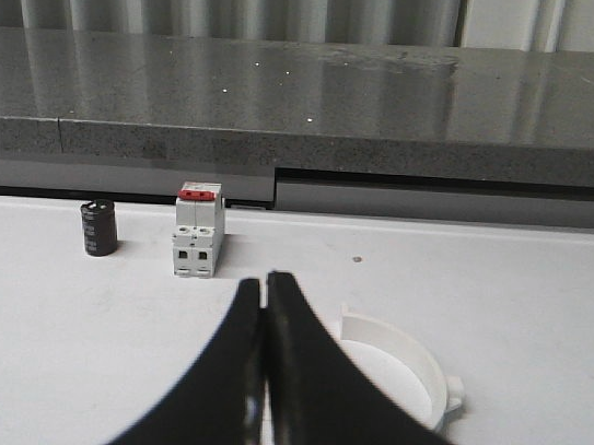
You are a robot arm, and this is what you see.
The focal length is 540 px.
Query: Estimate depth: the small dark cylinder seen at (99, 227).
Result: About 492 mm.
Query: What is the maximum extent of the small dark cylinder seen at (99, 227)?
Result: My estimate is 53 mm.
